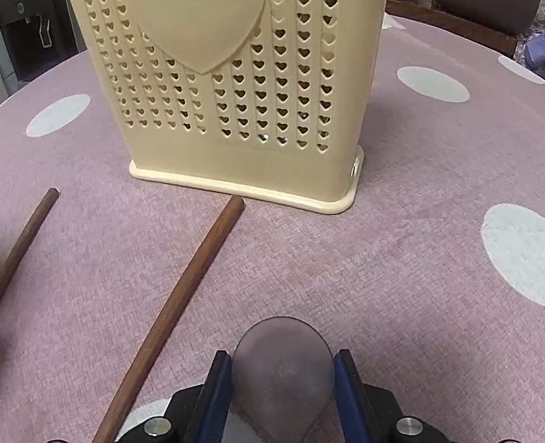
does the spot at pixel (370, 131) sit further than 0.5 m away from the lens
(Y/N)
Answer: N
Does the spot at pixel (101, 428) appear deeper in the image than the spot at pixel (233, 165)? (Y/N)
Answer: N
Guess how far the spot at pixel (544, 269) is from the lens. Round it. Reply in plain English.
Answer: In camera coordinates, the spot at pixel (544, 269) has a depth of 0.15 m.
Measure how far the spot at pixel (362, 32) and the spot at pixel (287, 65) are from each other. Round it. Reply in plain English.
Answer: The spot at pixel (362, 32) and the spot at pixel (287, 65) are 0.03 m apart.
